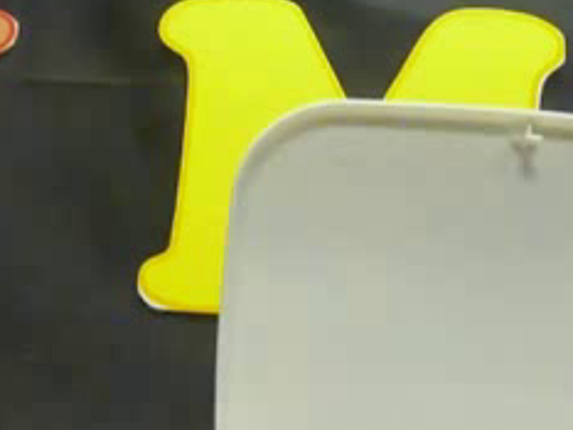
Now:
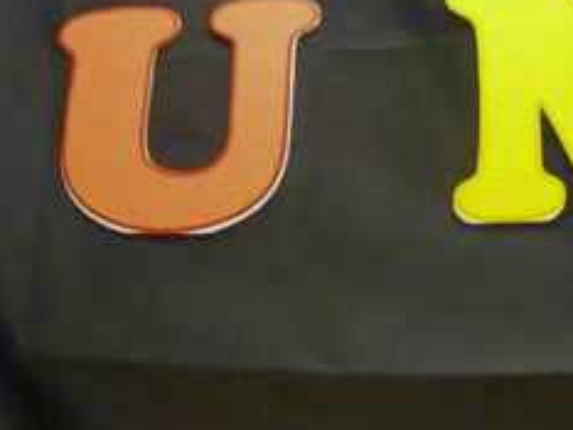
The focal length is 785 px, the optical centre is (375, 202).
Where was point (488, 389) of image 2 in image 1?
out of view
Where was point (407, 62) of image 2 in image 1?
[105, 102]
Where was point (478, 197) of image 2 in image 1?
[165, 277]
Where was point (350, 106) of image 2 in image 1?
[35, 150]
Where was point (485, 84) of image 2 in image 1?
[190, 139]
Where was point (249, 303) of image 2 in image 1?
out of view
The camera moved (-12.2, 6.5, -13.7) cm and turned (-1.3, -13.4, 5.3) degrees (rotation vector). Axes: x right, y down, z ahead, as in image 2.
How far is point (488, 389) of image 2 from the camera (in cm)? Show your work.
Match in image 1: out of view, so can't triangulate
Estimated depth ≈ 72.8 cm
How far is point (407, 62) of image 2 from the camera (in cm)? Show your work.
Match in image 1: (105, 102)
Lens distortion: too large to triangulate
Estimated depth ≈ 78.6 cm
